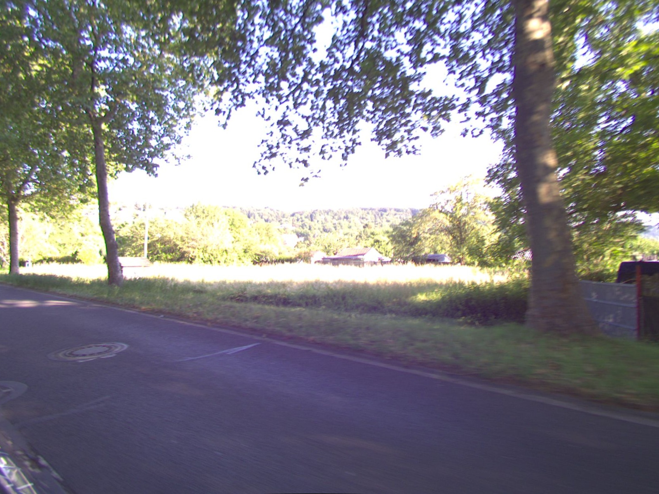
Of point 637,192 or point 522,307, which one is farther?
point 522,307

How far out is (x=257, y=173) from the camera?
408 inches

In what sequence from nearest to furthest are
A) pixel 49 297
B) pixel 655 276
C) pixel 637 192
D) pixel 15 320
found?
pixel 15 320 < pixel 637 192 < pixel 655 276 < pixel 49 297

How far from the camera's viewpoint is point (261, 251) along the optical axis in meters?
61.3

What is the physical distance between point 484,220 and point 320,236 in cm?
3373

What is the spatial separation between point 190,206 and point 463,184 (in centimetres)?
4557

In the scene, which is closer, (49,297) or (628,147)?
(628,147)

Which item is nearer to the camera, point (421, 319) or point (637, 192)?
point (637, 192)

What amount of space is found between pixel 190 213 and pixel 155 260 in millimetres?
12874

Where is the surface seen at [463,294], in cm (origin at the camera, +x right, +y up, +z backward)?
(527, -180, -1630)

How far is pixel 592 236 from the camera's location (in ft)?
38.3

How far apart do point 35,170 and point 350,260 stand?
38.3m

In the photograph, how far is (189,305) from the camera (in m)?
9.71

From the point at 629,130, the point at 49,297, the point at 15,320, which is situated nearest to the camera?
the point at 15,320

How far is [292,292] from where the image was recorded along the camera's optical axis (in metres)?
20.0

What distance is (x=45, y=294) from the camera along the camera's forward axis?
544 inches

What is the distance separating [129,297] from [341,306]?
8891 mm

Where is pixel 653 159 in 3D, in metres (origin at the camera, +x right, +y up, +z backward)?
(8.43, 2.21, -10.94)

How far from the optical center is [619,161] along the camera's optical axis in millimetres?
10248

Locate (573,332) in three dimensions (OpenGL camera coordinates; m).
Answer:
(8.55, -2.91, -14.64)

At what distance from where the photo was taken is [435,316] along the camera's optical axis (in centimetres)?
1560

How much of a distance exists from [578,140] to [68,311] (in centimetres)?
1555

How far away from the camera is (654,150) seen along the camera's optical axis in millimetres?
11736
